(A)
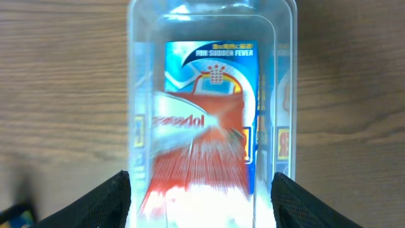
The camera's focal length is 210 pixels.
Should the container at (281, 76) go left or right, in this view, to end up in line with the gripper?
Left.
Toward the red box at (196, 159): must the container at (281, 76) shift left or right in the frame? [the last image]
Left.
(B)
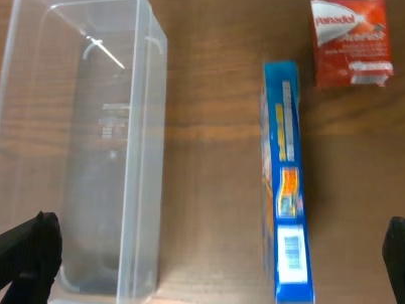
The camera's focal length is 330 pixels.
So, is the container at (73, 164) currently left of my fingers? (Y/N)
Y.
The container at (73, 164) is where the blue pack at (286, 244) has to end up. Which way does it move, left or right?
Left.
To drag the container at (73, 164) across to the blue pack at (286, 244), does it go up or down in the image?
Down.
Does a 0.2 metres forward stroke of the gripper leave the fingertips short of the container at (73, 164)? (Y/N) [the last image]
Y.
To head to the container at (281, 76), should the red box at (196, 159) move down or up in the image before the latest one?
Up.
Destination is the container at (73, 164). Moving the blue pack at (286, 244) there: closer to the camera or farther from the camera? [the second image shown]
Farther.
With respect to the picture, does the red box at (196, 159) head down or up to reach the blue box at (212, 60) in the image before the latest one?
Up.
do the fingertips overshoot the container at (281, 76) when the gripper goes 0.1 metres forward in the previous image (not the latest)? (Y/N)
N.
